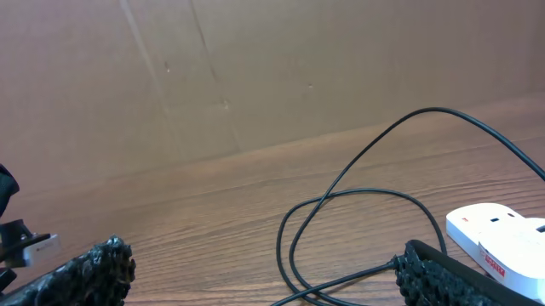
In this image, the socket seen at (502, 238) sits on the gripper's right.
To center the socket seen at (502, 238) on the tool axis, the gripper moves 7.5 in right and 3.5 in down.
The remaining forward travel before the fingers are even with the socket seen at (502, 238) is 4.1 in.
